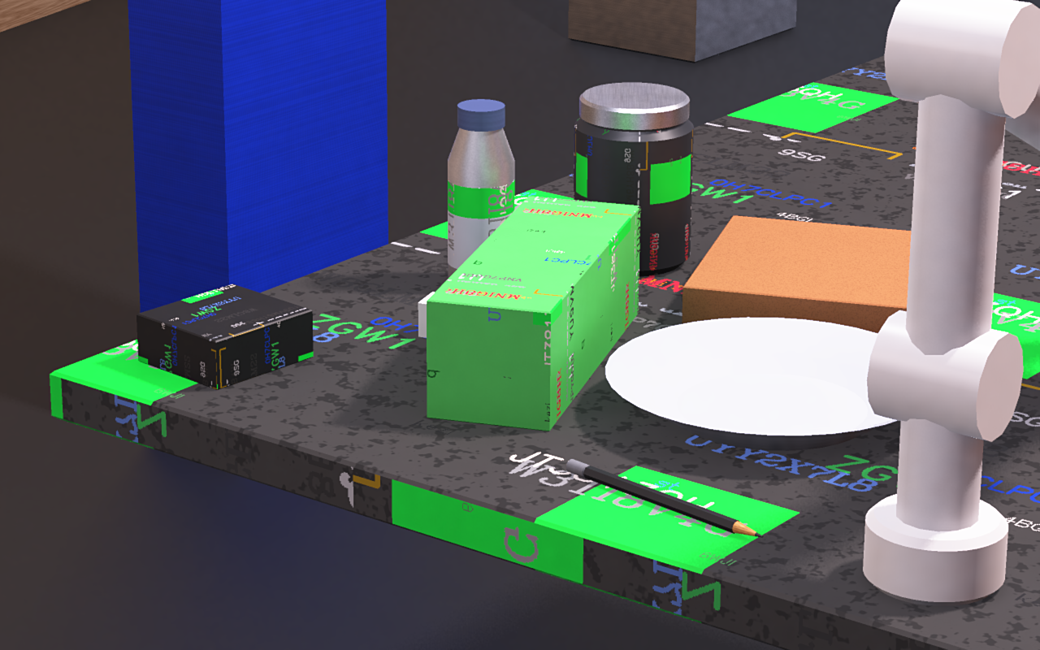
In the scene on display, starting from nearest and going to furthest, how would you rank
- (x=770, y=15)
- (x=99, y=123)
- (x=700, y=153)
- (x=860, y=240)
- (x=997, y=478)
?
(x=997, y=478) < (x=860, y=240) < (x=700, y=153) < (x=99, y=123) < (x=770, y=15)

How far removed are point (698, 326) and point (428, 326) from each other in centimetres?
18.7

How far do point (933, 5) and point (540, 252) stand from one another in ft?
1.37

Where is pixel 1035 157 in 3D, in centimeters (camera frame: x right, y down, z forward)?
(38.4, -12.5, 215.6)

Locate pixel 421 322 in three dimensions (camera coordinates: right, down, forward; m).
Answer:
(-0.060, -0.002, 1.772)

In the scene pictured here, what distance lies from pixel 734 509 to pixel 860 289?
0.29 meters

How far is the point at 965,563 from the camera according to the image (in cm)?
140.4

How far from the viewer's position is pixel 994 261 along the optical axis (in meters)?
1.38

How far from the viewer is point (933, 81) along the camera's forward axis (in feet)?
4.40

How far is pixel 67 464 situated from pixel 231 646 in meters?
0.52

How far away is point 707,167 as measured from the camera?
2.12 metres

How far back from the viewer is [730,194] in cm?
206.2

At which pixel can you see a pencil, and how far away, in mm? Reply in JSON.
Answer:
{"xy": [659, 498], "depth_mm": 1526}

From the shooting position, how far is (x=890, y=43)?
1347 mm

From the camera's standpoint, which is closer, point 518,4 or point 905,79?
point 905,79

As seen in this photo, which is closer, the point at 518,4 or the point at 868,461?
the point at 868,461

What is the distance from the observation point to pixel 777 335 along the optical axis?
1.73 metres

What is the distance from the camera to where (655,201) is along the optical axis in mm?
1866
